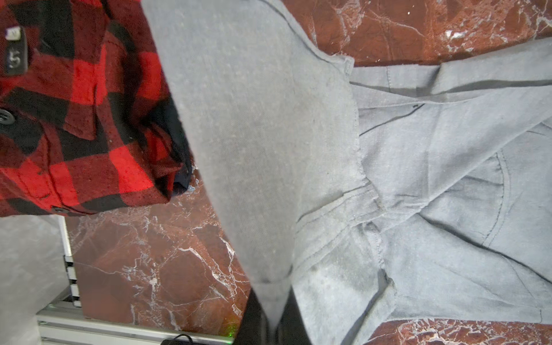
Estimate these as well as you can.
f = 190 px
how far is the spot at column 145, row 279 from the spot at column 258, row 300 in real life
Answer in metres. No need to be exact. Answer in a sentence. The distance separating the spot at column 258, row 300 and the spot at column 145, row 279 is roughly 0.30 metres.
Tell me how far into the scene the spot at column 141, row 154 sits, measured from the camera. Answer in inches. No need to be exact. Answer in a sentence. The camera is separated from the spot at column 141, row 154 by 7 inches.
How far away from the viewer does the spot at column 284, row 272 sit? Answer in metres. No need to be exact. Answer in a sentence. The distance between the lens and the spot at column 284, row 272 is 0.08 metres.
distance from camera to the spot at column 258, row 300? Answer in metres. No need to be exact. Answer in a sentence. The spot at column 258, row 300 has a depth from the camera of 0.07 metres.
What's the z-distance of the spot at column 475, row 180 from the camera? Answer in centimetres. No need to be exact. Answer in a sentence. The spot at column 475, row 180 sits 19 centimetres from the camera.
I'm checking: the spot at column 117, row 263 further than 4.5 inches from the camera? yep
